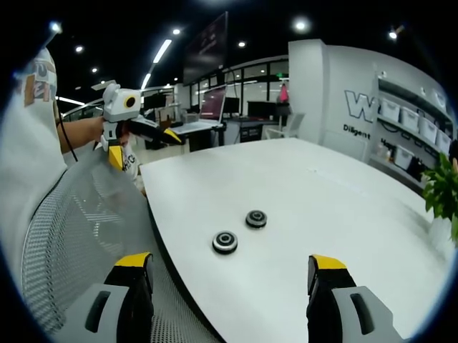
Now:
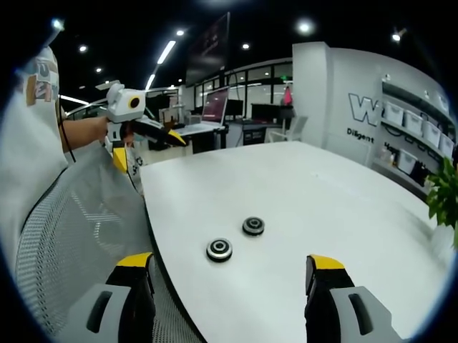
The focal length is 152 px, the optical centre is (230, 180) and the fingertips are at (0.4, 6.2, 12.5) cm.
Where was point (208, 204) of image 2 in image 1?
[210, 199]
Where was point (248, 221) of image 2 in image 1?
[251, 214]
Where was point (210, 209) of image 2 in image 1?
[213, 204]
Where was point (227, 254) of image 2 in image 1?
[232, 246]
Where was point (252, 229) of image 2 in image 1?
[255, 222]
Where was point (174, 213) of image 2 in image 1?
[178, 209]
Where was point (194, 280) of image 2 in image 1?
[201, 272]
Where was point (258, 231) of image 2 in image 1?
[261, 223]
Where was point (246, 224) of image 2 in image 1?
[249, 216]
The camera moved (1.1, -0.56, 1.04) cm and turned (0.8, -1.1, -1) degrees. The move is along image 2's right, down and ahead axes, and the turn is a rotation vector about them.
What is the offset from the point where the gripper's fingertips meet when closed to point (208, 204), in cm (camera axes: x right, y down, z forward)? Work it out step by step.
Same point in image 1: (210, 199)
Lens distortion: small
Corrected for the turn = (210, 199) rotated by (-0.8, 1.1, 1) degrees = (213, 201)
Disparity in x = 213 - 208 = 5 px, too small to triangulate
Depth ≈ 36.6 cm
Right of the camera ≈ -5.5 cm
Down from the camera ≈ 5.7 cm
From the fingertips = (right, down, depth) - fingertips = (-5.5, 5.7, 36.6) - (0.4, 6.2, 12.5) = (-5.9, -0.5, 24.1) cm
Between the fingers? no
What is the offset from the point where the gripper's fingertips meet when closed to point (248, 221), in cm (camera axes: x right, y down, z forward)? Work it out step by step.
Same point in image 1: (251, 214)
Lens distortion: small
Corrected for the turn = (251, 214) rotated by (-0.8, 1.1, 1) degrees = (253, 217)
Disparity in x = 253 - 248 = 5 px, too small to triangulate
Depth ≈ 28.5 cm
Right of the camera ≈ 3.4 cm
Down from the camera ≈ 8.0 cm
From the fingertips = (right, down, depth) - fingertips = (3.4, 8.0, 28.5) - (0.4, 6.2, 12.5) = (3.0, 1.8, 16.0) cm
Between the fingers? no
